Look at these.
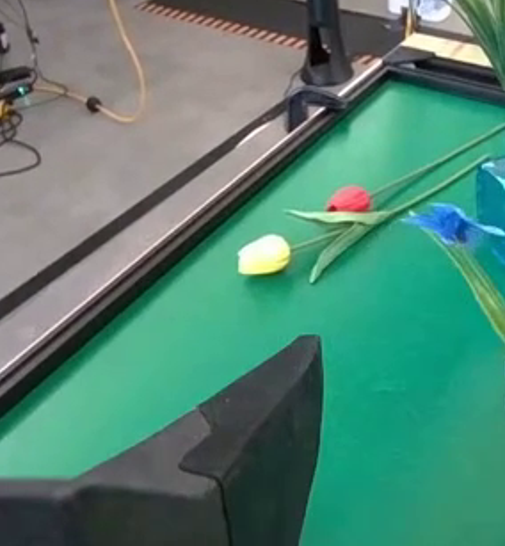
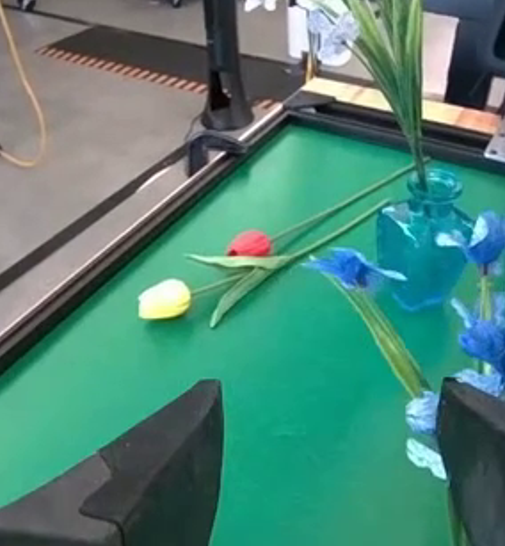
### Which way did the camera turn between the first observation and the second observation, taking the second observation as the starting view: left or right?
left

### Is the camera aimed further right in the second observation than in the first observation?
yes

